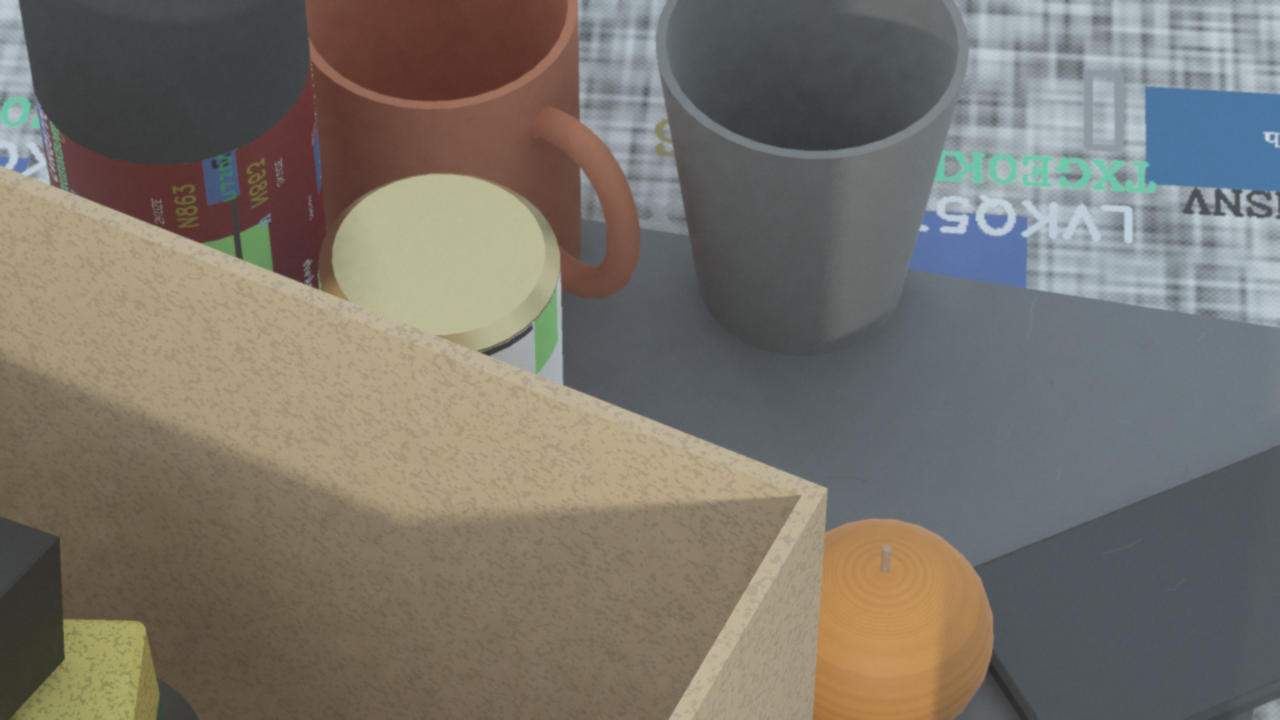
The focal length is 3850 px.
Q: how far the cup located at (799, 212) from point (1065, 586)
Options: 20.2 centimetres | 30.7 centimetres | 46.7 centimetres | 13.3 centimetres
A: 13.3 centimetres
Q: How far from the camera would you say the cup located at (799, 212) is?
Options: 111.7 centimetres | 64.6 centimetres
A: 111.7 centimetres
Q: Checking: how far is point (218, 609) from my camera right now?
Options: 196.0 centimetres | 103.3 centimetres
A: 103.3 centimetres
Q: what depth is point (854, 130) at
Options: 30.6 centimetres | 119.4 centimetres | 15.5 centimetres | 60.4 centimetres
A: 119.4 centimetres
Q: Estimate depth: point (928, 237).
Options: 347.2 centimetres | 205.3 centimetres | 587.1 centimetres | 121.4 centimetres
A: 121.4 centimetres
